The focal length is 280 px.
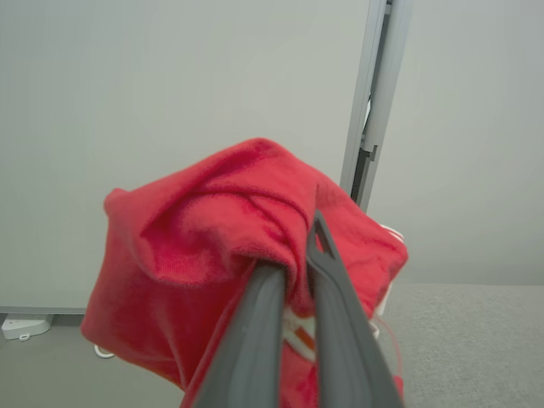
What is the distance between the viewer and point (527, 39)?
46.0 cm

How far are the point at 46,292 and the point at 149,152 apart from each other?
1.419ft

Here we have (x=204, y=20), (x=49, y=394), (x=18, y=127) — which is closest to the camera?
(x=204, y=20)

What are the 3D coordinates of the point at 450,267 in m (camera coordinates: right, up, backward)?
(0.484, -0.173, -0.700)

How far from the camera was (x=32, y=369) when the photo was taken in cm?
62.5

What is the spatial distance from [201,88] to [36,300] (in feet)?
2.051

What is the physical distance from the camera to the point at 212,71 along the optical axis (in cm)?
48.7

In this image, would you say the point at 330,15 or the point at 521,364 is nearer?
the point at 521,364

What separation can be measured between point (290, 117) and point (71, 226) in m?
0.498

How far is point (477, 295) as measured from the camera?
371 mm

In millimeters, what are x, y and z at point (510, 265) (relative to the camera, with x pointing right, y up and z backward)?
(674, -175, -702)

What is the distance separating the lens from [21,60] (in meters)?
0.468

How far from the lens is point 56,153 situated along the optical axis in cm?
53.5

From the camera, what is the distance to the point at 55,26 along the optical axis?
450 mm

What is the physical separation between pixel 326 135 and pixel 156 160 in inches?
12.98

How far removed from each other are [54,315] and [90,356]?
0.645 feet

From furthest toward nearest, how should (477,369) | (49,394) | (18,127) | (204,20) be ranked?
(49,394) > (18,127) > (204,20) > (477,369)

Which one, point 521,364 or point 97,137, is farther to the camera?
point 97,137

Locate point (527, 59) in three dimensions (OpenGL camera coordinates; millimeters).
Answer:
(504, 289, -476)

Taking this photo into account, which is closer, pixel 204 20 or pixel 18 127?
pixel 204 20

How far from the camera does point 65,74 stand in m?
0.480

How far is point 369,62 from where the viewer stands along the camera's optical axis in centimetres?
48.6

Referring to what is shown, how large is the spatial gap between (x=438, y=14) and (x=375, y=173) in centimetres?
31.0
